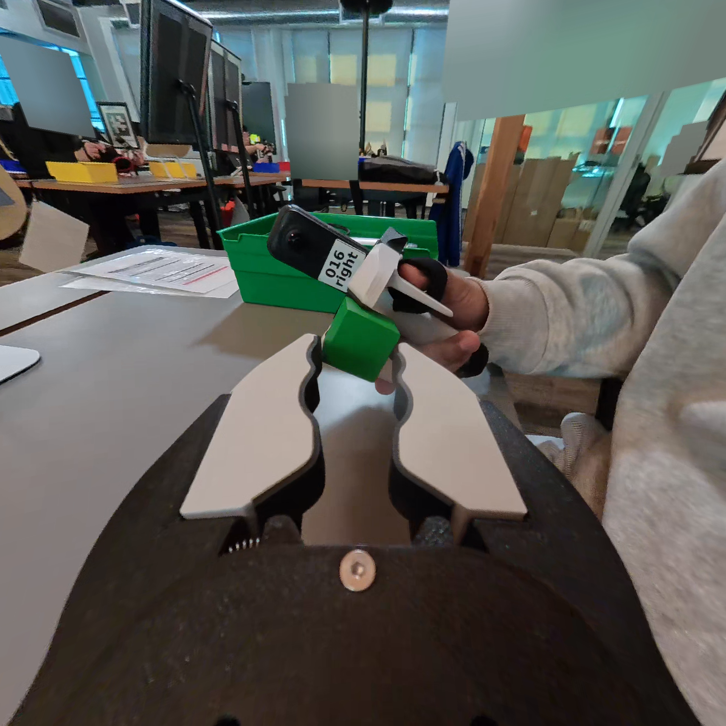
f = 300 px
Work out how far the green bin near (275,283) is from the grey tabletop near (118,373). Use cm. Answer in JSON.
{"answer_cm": 21.3}
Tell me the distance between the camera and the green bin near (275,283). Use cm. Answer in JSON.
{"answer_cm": 42.9}
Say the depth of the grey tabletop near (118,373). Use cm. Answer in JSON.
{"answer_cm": 30.8}
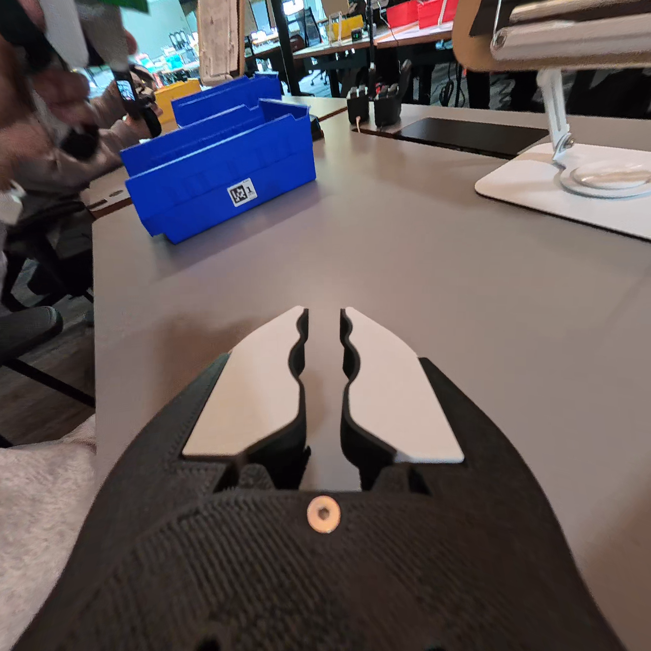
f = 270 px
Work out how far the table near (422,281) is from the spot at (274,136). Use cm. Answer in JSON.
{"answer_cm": 31.7}
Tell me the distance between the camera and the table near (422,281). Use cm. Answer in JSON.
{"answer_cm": 26.7}
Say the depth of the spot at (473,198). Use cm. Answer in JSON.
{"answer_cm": 34.2}
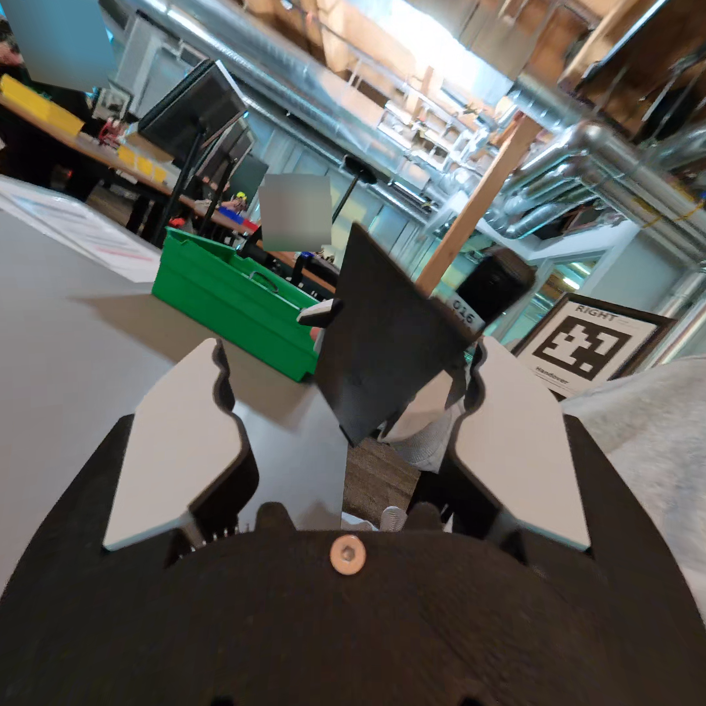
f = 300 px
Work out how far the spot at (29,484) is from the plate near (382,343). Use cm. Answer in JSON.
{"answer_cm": 20.0}
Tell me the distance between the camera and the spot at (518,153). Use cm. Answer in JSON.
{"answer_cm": 260.6}
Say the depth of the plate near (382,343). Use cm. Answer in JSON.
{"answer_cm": 16.0}
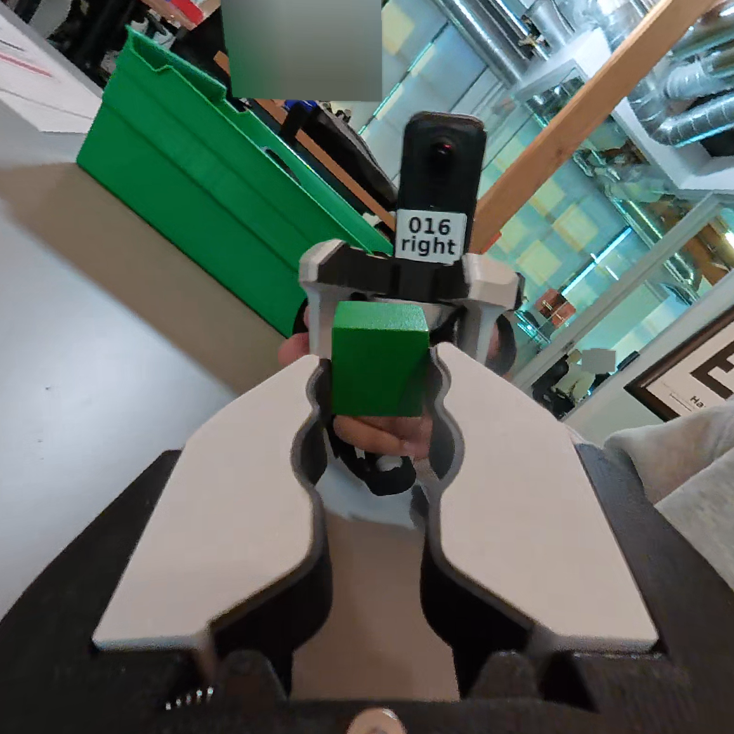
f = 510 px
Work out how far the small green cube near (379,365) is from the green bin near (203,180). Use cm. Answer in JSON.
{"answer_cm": 31.9}
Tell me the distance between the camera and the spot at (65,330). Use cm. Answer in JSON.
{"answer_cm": 24.4}
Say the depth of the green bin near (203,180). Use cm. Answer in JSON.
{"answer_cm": 39.3}
